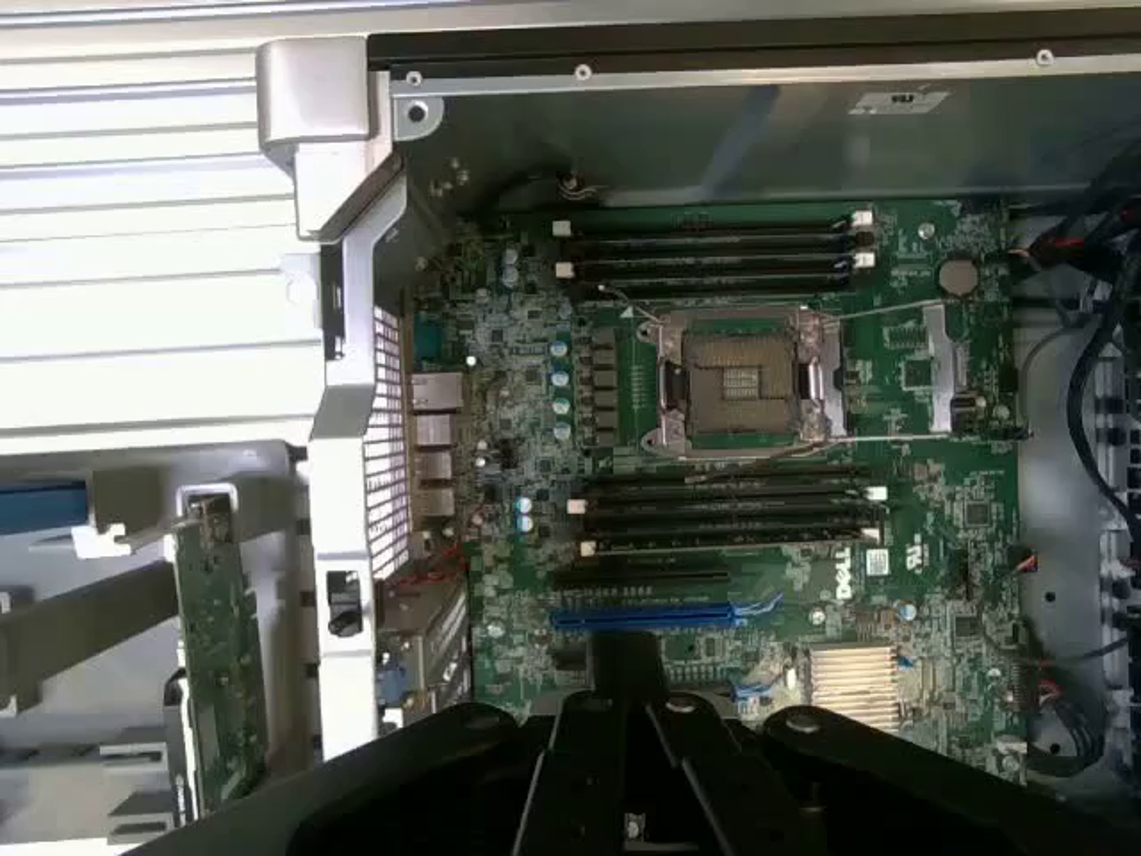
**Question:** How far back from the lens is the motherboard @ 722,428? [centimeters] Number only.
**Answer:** 35.2

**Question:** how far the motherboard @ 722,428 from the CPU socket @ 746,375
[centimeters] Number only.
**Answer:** 2.9

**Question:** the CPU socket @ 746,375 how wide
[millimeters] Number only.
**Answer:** 86

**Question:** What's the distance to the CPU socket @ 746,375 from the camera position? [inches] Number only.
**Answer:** 13.9

